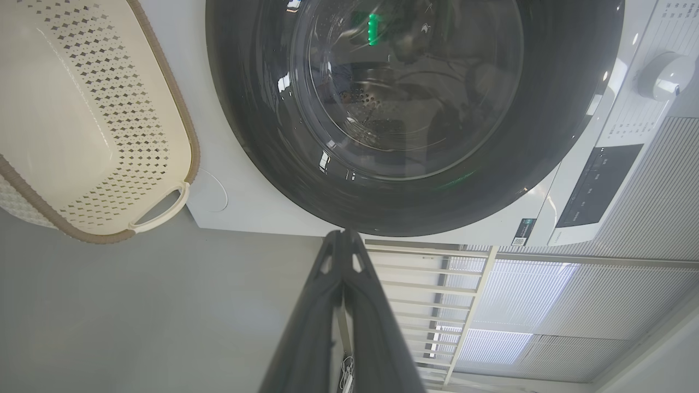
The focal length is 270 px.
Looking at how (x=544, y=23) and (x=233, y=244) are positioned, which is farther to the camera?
(x=233, y=244)

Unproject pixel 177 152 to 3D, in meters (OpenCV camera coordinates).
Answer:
(-0.268, -0.060, 0.407)

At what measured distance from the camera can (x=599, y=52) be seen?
0.263 metres

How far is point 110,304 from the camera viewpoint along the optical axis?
406 millimetres

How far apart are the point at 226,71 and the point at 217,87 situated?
27mm

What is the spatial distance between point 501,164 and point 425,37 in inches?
7.65

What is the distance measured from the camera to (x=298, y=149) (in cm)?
38.5

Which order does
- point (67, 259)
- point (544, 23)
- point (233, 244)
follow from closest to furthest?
point (544, 23)
point (67, 259)
point (233, 244)

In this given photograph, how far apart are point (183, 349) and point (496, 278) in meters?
1.340

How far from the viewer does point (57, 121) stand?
0.333 metres

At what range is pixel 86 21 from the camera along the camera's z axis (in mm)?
302

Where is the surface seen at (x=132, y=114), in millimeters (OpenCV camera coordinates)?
(-321, -113, 380)

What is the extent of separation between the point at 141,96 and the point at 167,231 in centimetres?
27.7

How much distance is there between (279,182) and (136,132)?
0.234 meters

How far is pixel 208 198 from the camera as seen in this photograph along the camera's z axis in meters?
0.506

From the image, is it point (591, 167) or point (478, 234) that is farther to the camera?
point (478, 234)

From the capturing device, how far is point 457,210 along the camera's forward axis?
39.5cm

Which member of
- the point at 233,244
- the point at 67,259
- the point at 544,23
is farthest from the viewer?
the point at 233,244

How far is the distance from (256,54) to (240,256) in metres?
0.648

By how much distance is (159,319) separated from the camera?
1.647 ft

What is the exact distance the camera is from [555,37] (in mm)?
276

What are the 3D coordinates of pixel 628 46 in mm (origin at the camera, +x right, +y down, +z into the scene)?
(312, -163, 277)

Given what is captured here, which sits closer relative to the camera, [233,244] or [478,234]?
[478,234]
